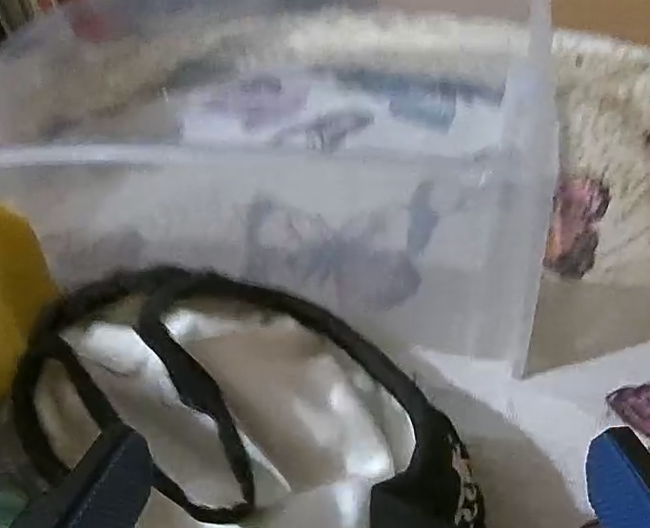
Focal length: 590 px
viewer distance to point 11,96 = 26.4 centimeters.
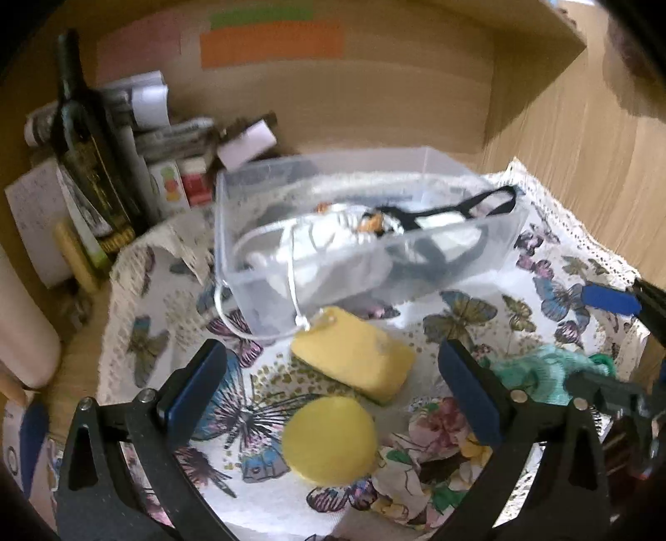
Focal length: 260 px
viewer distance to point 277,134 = 34.1 centimeters.
